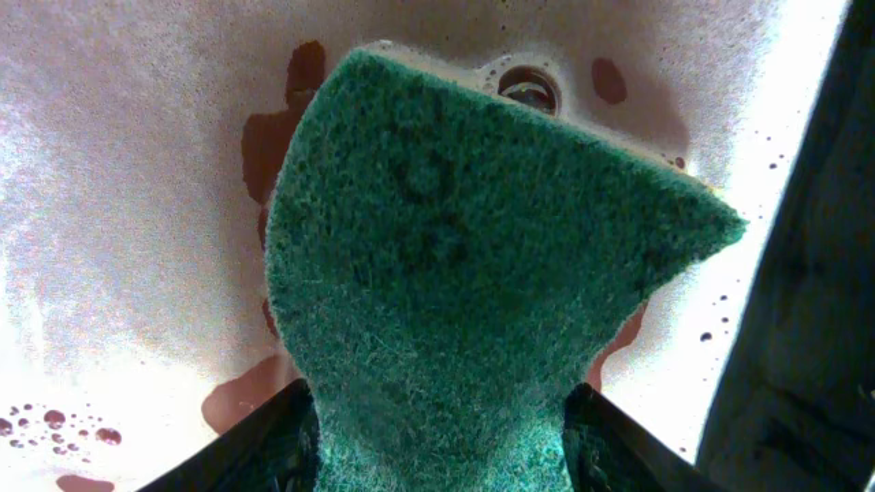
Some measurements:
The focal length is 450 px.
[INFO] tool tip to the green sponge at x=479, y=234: 4.5 centimetres
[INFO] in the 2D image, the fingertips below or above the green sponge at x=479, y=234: below
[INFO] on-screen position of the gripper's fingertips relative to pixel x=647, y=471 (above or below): above
